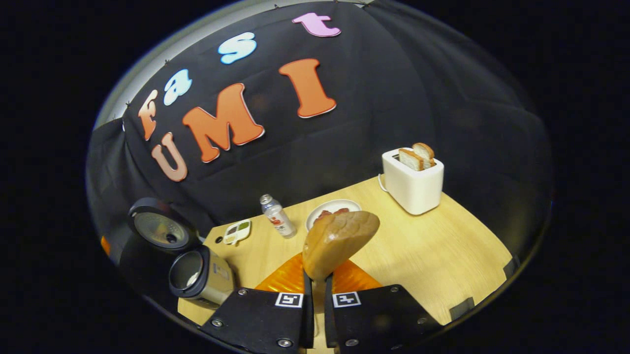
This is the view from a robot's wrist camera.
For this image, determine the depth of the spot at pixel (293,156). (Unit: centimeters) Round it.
About 62 centimeters.
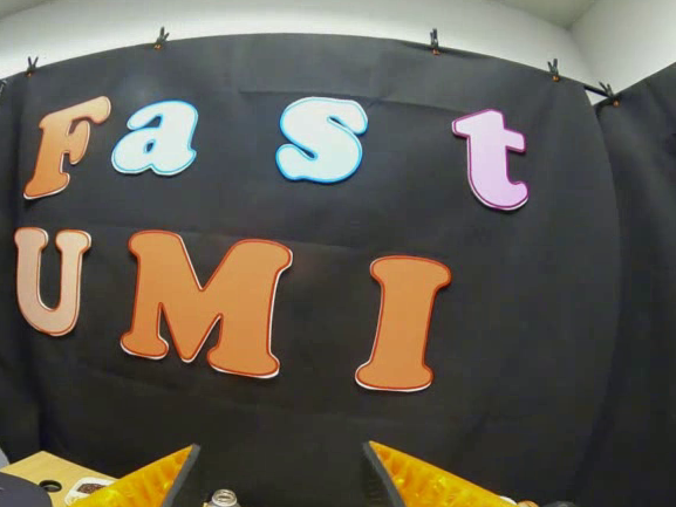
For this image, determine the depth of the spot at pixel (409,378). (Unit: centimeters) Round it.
About 67 centimeters.
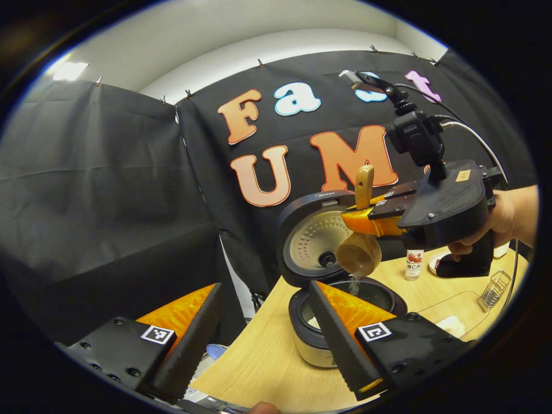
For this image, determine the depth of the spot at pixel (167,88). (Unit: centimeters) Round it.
About 103 centimeters.
